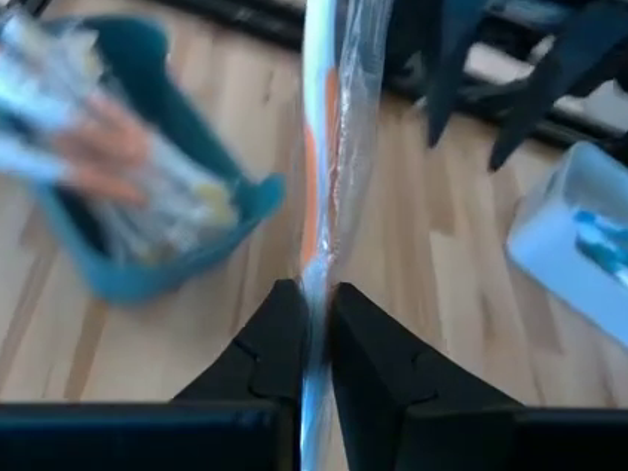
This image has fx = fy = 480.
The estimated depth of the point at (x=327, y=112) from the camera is 4.2 in.
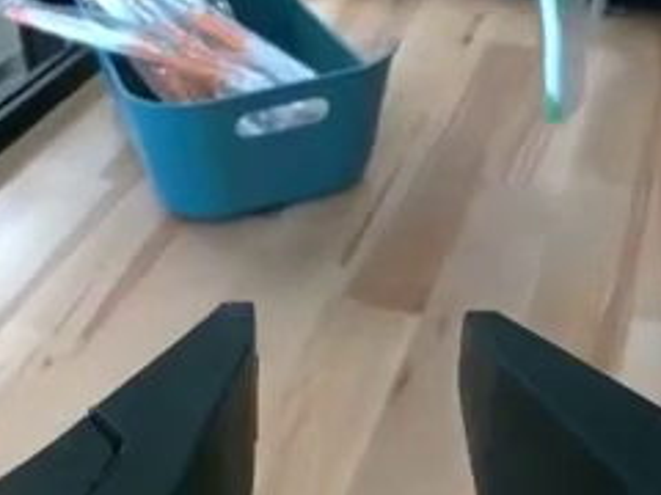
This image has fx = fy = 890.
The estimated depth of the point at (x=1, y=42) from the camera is 108.4 in.
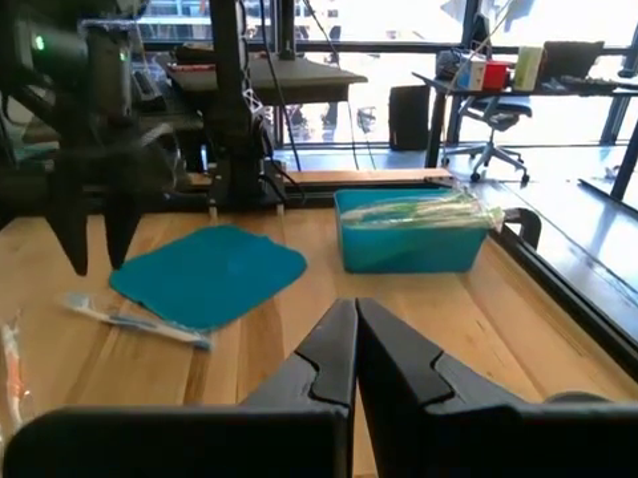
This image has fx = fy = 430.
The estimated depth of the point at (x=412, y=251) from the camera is 20.8 in.
